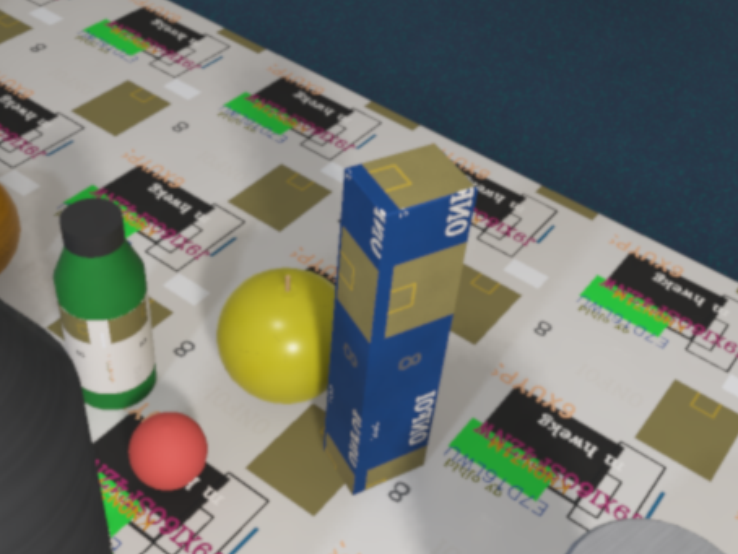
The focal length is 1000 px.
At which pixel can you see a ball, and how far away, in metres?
(168, 450), 0.499 metres

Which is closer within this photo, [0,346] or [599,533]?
[0,346]

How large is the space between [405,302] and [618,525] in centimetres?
13.5

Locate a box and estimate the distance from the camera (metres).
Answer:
[394,309], 0.438 metres

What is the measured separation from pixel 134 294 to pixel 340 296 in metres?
0.117

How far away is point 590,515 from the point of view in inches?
20.97

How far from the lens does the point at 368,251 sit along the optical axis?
0.418 m

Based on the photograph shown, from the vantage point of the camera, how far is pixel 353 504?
527 mm

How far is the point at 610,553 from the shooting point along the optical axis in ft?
1.142

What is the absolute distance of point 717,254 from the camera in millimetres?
2037

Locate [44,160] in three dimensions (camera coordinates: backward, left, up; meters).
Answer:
(-0.711, 0.228, 0.082)

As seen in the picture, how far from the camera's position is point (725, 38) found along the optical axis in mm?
2681

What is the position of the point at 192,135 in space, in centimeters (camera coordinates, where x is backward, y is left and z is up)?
(-74.5, 13.0, 10.5)

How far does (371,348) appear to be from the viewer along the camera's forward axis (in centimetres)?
44.9

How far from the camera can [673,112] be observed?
2.400 meters

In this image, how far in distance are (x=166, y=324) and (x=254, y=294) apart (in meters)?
0.096

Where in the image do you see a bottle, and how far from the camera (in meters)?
[104, 306], 0.503 meters

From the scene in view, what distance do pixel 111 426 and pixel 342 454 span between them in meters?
0.130
